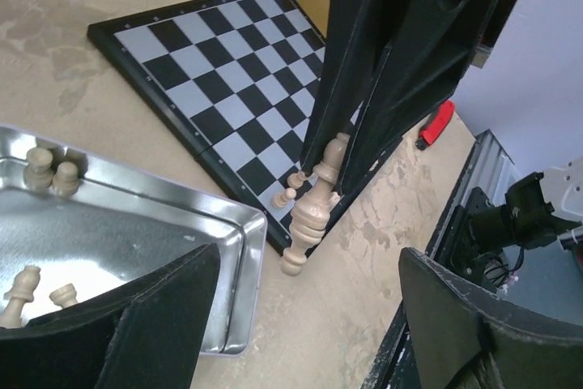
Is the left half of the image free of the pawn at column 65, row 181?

No

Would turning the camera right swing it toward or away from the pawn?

Away from

